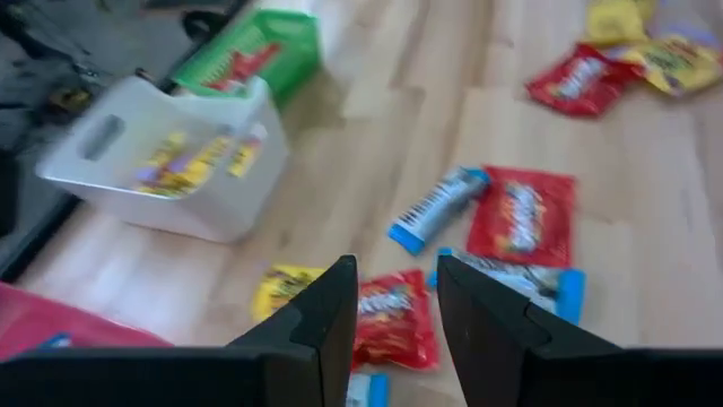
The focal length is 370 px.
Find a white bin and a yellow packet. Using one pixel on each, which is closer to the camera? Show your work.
White bin: at (114, 137), depth ≈ 38.6 cm
Yellow packet: at (681, 63), depth ≈ 30.5 cm
Comparison: 30.5 < 38.6
Closer to the camera: yellow packet
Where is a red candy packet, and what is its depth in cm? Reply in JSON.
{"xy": [528, 199], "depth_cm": 27.7}
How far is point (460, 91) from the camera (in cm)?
37.4
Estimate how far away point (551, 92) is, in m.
0.33
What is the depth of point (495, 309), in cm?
7.2
